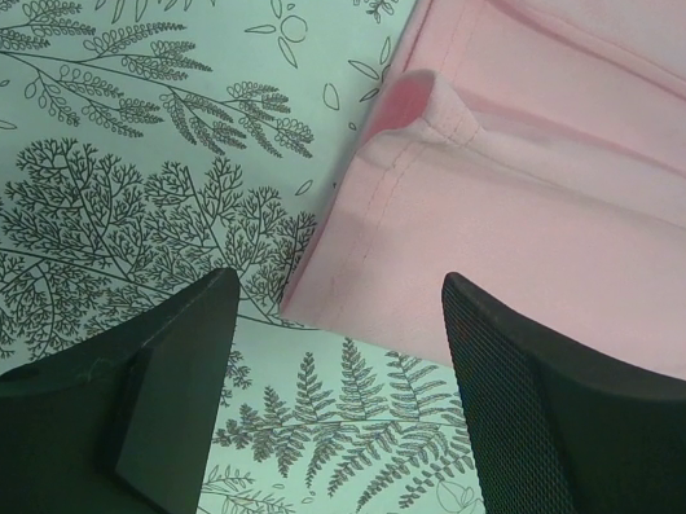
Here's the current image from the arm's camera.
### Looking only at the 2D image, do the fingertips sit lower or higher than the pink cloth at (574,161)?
Lower

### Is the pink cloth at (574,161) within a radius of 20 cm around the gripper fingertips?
Yes

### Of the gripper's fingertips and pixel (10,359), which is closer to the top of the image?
The gripper's fingertips

